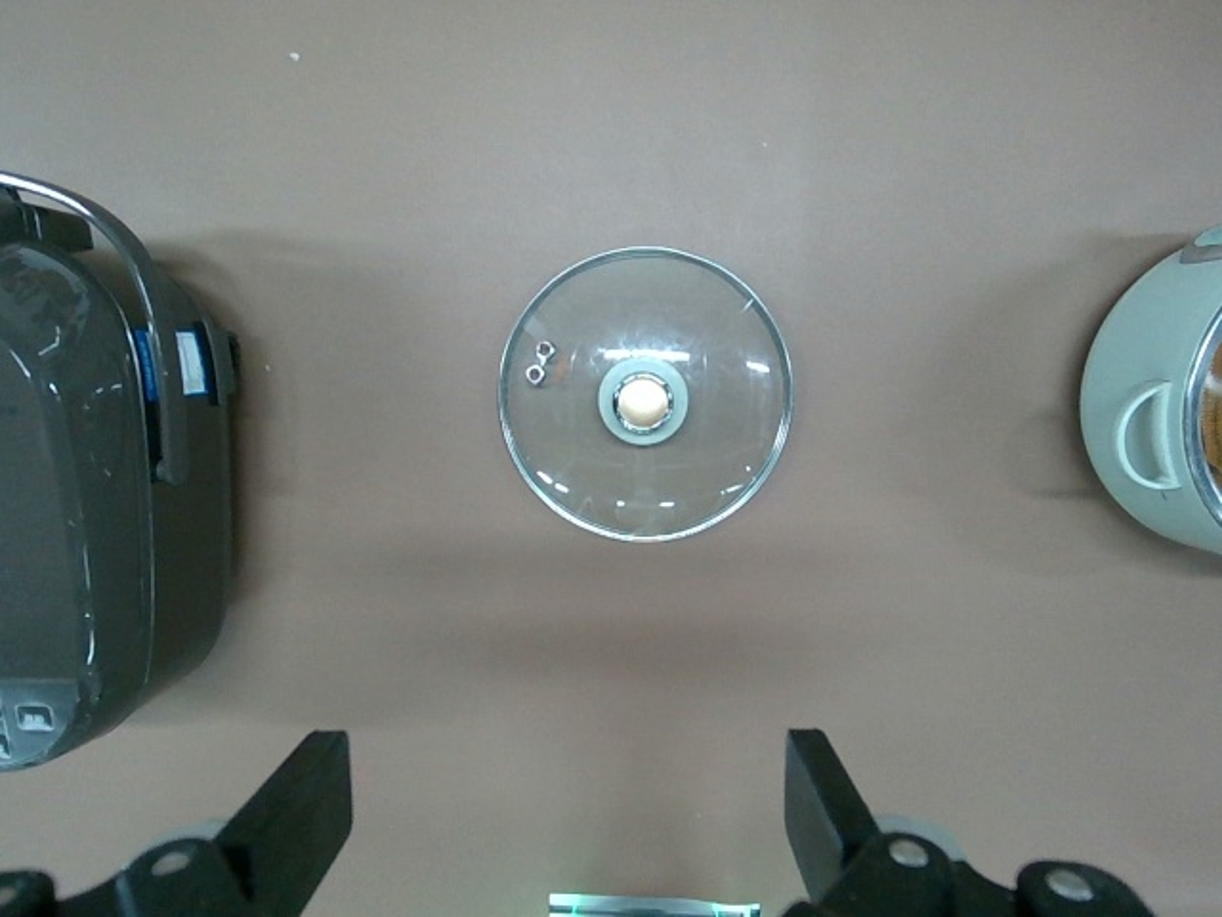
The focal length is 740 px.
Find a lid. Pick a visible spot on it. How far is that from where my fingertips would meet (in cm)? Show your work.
Where the fingertips would meet: pixel (570, 746), depth ~ 16.4 cm
Lid: pixel (646, 386), depth ~ 57.9 cm
Ahead = object depth - fingertip depth = 57.9 - 16.4 = 41.5 cm
Right of the fingertips ~ 3.3 cm
Down from the fingertips ~ -12.5 cm
Distance = sqrt(ahead**2 + right**2 + down**2) = sqrt(41.5**2 + 3.3**2 + (-12.5)**2) = 43.5 cm
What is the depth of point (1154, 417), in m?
0.49
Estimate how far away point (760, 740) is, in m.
0.65
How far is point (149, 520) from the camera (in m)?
0.49
